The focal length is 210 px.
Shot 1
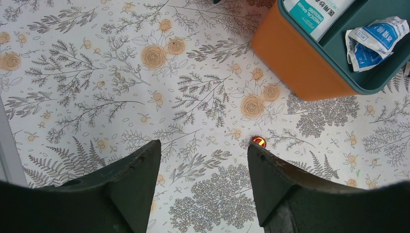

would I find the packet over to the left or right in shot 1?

right

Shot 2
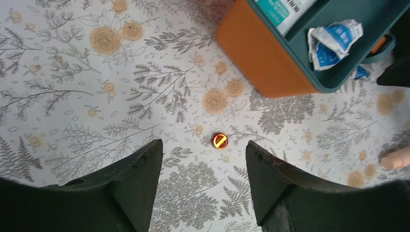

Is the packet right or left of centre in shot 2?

right

